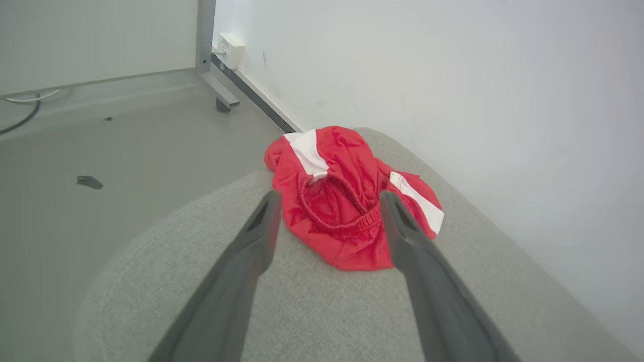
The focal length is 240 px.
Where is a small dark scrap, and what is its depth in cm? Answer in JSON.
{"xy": [88, 181], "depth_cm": 51.5}
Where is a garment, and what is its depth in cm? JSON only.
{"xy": [332, 179], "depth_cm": 29.0}
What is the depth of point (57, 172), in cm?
49.8
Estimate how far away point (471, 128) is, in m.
0.533
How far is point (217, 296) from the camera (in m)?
0.062
